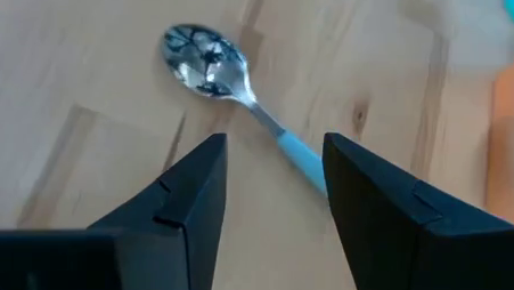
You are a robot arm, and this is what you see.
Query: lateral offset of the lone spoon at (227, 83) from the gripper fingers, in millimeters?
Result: Something like 21 mm to the left.
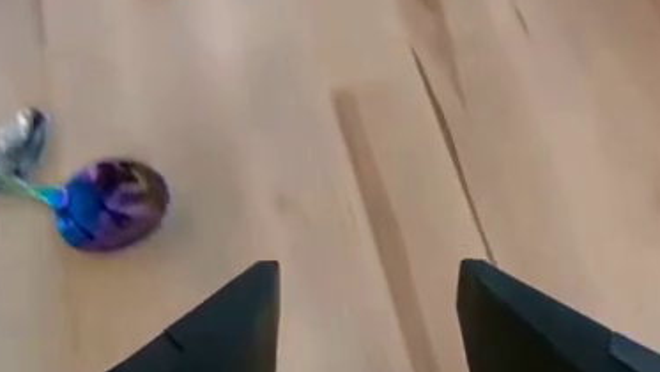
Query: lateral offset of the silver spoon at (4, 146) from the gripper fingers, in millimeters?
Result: Something like 166 mm to the left.
